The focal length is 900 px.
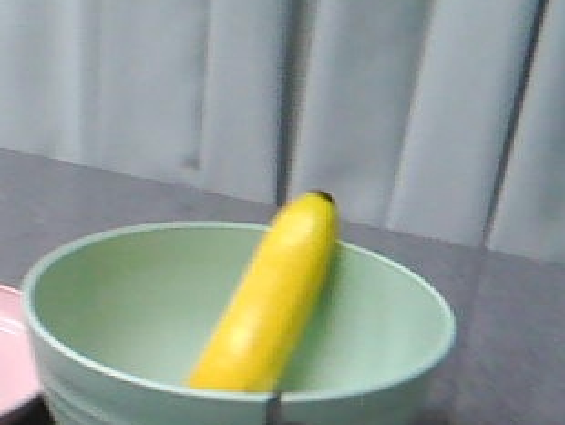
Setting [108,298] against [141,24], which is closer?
[108,298]

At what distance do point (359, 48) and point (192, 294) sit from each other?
37.9 cm

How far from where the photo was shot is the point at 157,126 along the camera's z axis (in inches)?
35.22

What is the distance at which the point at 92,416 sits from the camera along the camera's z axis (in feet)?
1.167

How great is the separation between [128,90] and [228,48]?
121mm

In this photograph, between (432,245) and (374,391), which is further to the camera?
(432,245)

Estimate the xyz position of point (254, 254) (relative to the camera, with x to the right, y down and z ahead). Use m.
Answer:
(-0.016, 0.024, 0.510)

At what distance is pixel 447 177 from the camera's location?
2.668ft

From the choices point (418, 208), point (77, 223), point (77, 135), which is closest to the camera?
point (77, 223)

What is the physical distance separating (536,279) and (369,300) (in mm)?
314

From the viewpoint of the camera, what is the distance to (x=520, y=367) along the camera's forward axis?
0.597m

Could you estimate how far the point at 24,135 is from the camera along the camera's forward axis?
959 millimetres

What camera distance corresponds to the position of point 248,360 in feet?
1.431

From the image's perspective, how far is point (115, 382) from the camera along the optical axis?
33.7cm

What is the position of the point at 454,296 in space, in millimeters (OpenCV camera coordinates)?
(133, 65, 699)

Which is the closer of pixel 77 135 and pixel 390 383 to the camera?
pixel 390 383

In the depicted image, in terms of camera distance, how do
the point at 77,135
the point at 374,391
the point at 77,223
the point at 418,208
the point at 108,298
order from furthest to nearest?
the point at 77,135
the point at 418,208
the point at 77,223
the point at 108,298
the point at 374,391

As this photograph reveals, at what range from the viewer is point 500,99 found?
777 millimetres

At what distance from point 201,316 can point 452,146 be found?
0.373 m

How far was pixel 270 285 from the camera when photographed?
458 mm

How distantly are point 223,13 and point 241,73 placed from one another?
0.185 ft

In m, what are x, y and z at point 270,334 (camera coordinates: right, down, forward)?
(-0.006, 0.061, 0.446)
